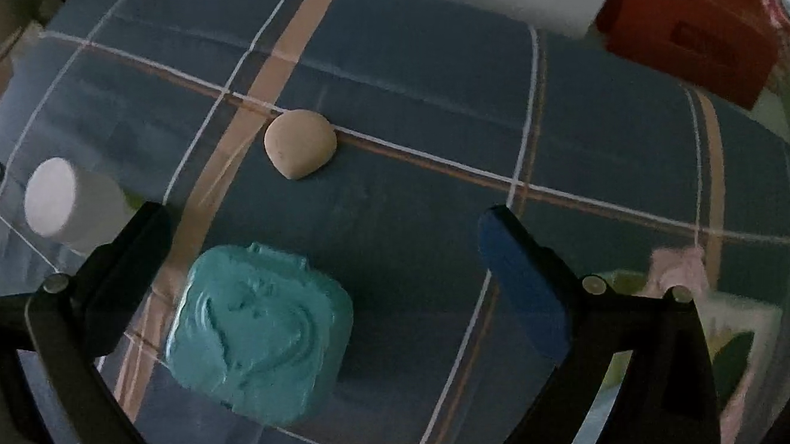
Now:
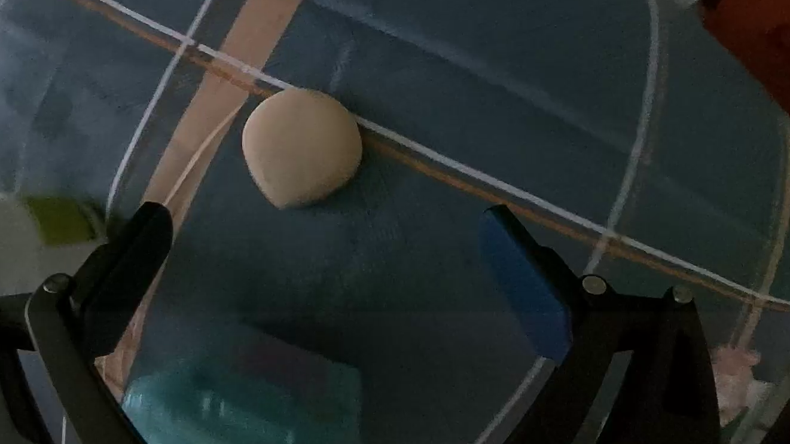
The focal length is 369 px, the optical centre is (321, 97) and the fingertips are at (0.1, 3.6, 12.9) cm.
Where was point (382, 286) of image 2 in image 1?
[356, 222]
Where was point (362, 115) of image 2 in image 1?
[336, 123]
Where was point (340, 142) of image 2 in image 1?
[323, 134]
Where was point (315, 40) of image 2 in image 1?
[305, 85]
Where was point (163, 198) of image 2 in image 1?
[208, 185]
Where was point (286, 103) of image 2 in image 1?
[291, 116]
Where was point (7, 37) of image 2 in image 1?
[74, 90]
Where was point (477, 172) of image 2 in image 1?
[411, 149]
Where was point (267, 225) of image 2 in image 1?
[281, 190]
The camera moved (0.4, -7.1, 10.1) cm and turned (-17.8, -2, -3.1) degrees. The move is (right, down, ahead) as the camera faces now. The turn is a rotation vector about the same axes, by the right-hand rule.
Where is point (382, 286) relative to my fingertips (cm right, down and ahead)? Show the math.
Same point in image 1: (356, 222)
Lens distortion: noticeable, but triangulation still works here
Corrected for the turn = (356, 222) rotated by (17.8, 2, 3.1) degrees = (363, 105)
Disparity in y = 105 - 286 = -181 px
Pixels from centre = 105 - 97 = 8 px
Depth = (focal length * move down - pixels from centre * move ahead) / disparity = (369 * (-7.1) - 8 * 10.1) / (-181) = (-2619.9 - 80.8) / (-181) = -2700.7 / (-181) = 14.9 cm
Right of the camera ≈ 2.8 cm
Down from the camera ≈ 8.5 cm
Offset = (right, down, depth) - fingertips = (2.8, 8.5, 14.9) - (0.1, 3.6, 12.9) = (2.7, 4.9, 2.0) cm
Would the fingertips close on that exact spot? no
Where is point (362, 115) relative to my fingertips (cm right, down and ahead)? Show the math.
Same point in image 1: (336, 123)
Lens distortion: small
Corrected for the turn = (336, 123) rotated by (17.8, 2, 3.1) degrees = (351, 8)
Disparity in y = 8 - 115 = -107 px
Pixels from centre = 8 - 97 = -89 px
Depth = (focal length * move down - pixels from centre * move ahead) / disparity = (369 * (-7.1) - (-89) * 10.1) / (-107) = (-2619.9 - (-898.9)) / (-107) = -1721 / (-107) = 16.1 cm
Right of the camera = (x - centre x) * depth / focal length = (362 - 321) * 16.1 / 369 = 1.8 cm
Down from the camera = (y - centre y) * depth / focal length = (115 - 97) * 16.1 / 369 = 0.8 cm
Offset = (right, down, depth) - fingertips = (1.8, 0.8, 16.1) - (0.1, 3.6, 12.9) = (1.7, -2.8, 3.2) cm
Would the fingertips close on that exact spot? no
